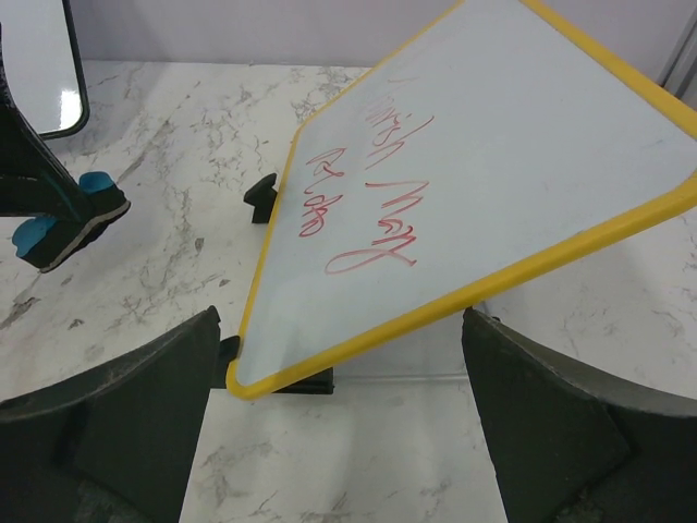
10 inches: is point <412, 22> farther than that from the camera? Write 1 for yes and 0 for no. 1
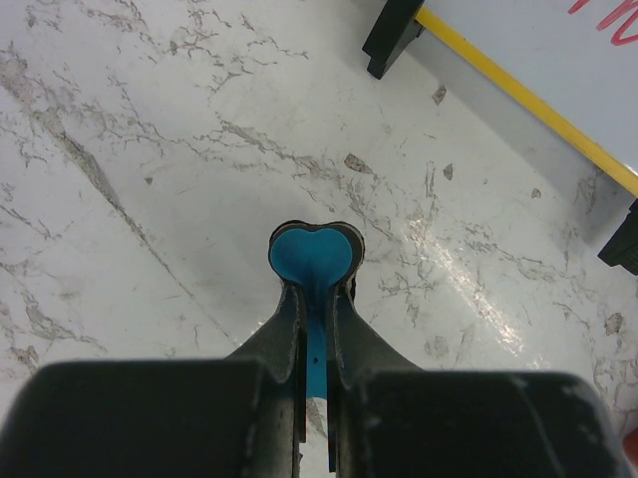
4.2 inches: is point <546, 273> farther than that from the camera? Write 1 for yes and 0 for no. 1
